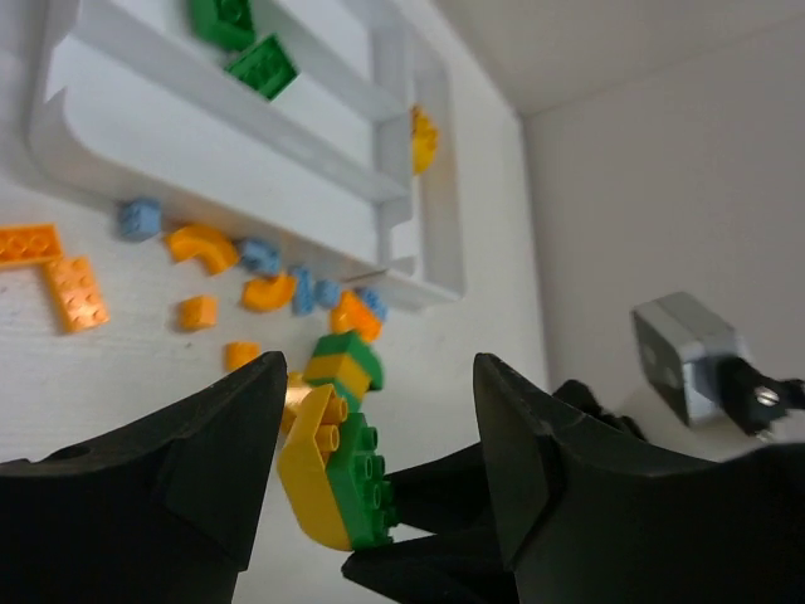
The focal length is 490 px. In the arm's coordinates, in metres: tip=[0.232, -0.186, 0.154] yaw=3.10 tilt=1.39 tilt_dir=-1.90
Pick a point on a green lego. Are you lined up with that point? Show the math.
Green lego: pixel (356, 471)
Spot straight below the gripper: (118, 405)
Error right in the picture ≈ 0.031 m
Error up in the picture ≈ -0.031 m
Picture right, in the arm's axes = (cos(yaw), sin(yaw)) = (cos(3.10), sin(3.10)) = (-0.999, 0.042)
Picture up, in the arm's axes = (-sin(yaw), cos(yaw)) = (-0.042, -0.999)
Move = error right · picture right + error up · picture up = 0.031 · (-0.999, 0.042) + (-0.031) · (-0.042, -0.999) = (-0.030, 0.032) m
New position = tip + move = (0.232, -0.186) + (-0.030, 0.032) = (0.202, -0.154) m
Length of the move = √((-0.030)² + 0.032²) = 0.044 m
Lined up (within 0.02 m)? 0.044 ≥ 0.02, so no
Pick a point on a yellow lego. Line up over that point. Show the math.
Yellow lego: pixel (311, 441)
Spot straight below the gripper: (118, 405)
Error right in the picture ≈ 0.009 m
Error up in the picture ≈ -0.021 m
Picture right, in the arm's axes = (cos(yaw), sin(yaw)) = (cos(3.10), sin(3.10)) = (-0.999, 0.042)
Picture up, in the arm's axes = (-sin(yaw), cos(yaw)) = (-0.042, -0.999)
Move = error right · picture right + error up · picture up = 0.009 · (-0.999, 0.042) + (-0.021) · (-0.042, -0.999) = (-0.008, 0.021) m
New position = tip + move = (0.232, -0.186) + (-0.008, 0.021) = (0.224, -0.165) m
Length of the move = √((-0.008)² + 0.021²) = 0.022 m
Lined up to begin with (within 0.02 m)? 0.022 ≥ 0.02, so no
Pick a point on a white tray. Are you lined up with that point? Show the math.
White tray: pixel (138, 113)
Spot straight below the gripper: (118, 405)
Error right in the picture ≈ -0.022 m (measured in the arm's xy plane; from this camera angle, the point appears right of the landing spot)
Error up in the picture ≈ 0.150 m
Picture right, in the arm's axes = (cos(yaw), sin(yaw)) = (cos(3.10), sin(3.10)) = (-0.999, 0.042)
Picture up, in the arm's axes = (-sin(yaw), cos(yaw)) = (-0.042, -0.999)
Move = error right · picture right + error up · picture up = -0.022 · (-0.999, 0.042) + 0.150 · (-0.042, -0.999) = (0.016, -0.151) m
New position = tip + move = (0.232, -0.186) + (0.016, -0.151) = (0.248, -0.337) m
Length of the move = √(0.016² + (-0.151)²) = 0.152 m
Lined up (within 0.02 m)? 0.152 ≥ 0.02, so no
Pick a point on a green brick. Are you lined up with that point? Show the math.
Green brick: pixel (264, 68)
Spot straight below the gripper: (118, 405)
Error right in the picture ≈ 0.041 m
Error up in the picture ≈ 0.226 m
Picture right, in the arm's axes = (cos(yaw), sin(yaw)) = (cos(3.10), sin(3.10)) = (-0.999, 0.042)
Picture up, in the arm's axes = (-sin(yaw), cos(yaw)) = (-0.042, -0.999)
Move = error right · picture right + error up · picture up = 0.041 · (-0.999, 0.042) + 0.226 · (-0.042, -0.999) = (-0.050, -0.224) m
New position = tip + move = (0.232, -0.186) + (-0.050, -0.224) = (0.182, -0.410) m
Length of the move = √((-0.050)² + (-0.224)²) = 0.230 m
Lined up (within 0.02 m)? 0.230 ≥ 0.02, so no
